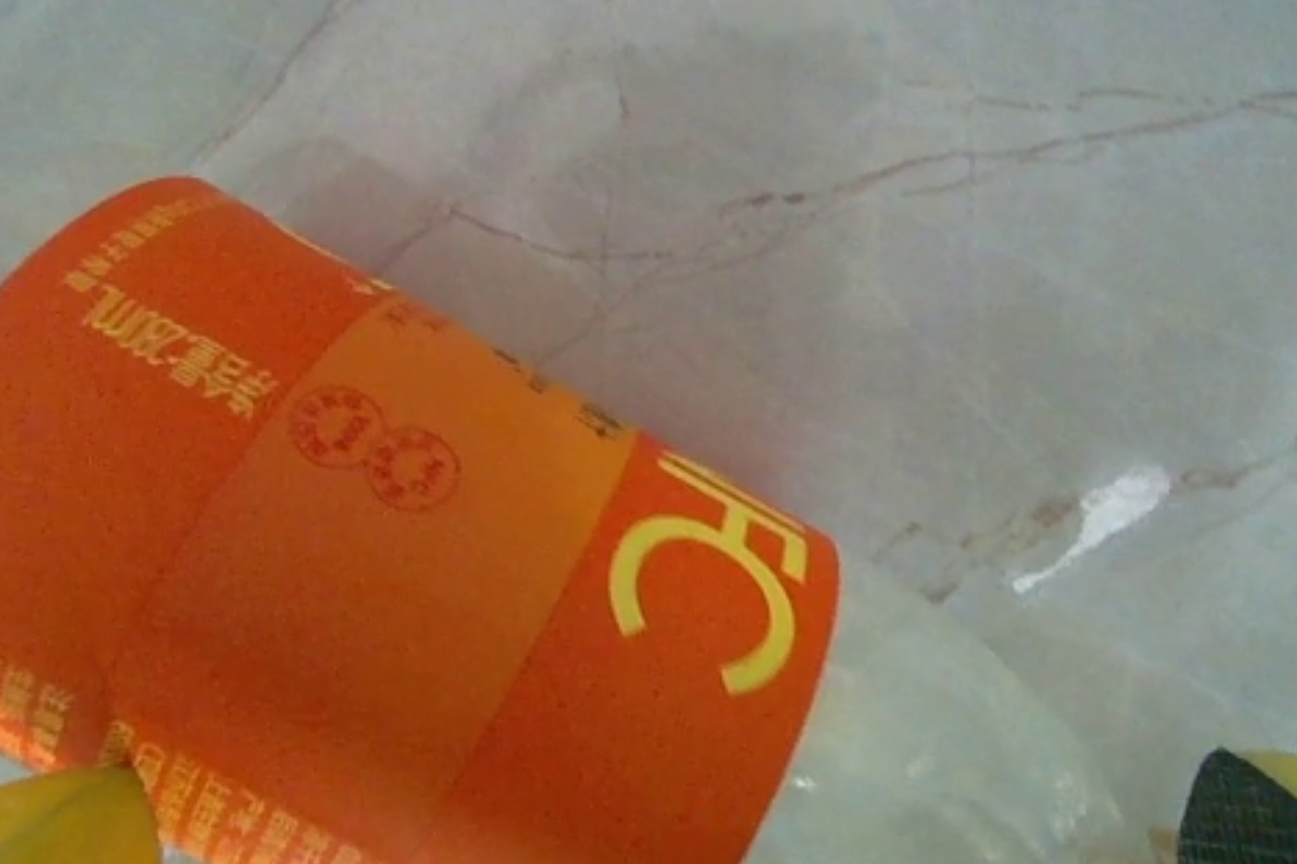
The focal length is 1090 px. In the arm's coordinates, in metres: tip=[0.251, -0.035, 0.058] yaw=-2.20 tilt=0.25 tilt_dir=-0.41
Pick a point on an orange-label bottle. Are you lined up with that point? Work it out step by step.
Orange-label bottle: pixel (445, 657)
Going straight down, the gripper lands at: (668, 815)
Gap right in the picture ≈ -0.018 m
Gap up in the picture ≈ 0.016 m
Picture right, in the arm's axes = (cos(yaw), sin(yaw)) = (cos(-2.20), sin(-2.20)) = (-0.589, -0.808)
Picture up, in the arm's axes = (-sin(yaw), cos(yaw)) = (0.808, -0.589)
Move = gap right × picture right + gap up × picture up = -0.018 × (-0.589, -0.808) + 0.016 × (0.808, -0.589) = (0.024, 0.005) m
Goal = tip + move = (0.251, -0.035) + (0.024, 0.005) = (0.275, -0.030) m
Distance to move = √(0.024² + 0.005²) = 0.025 m
Lined up (within 0.02 m)? 0.025 ≥ 0.02, so no
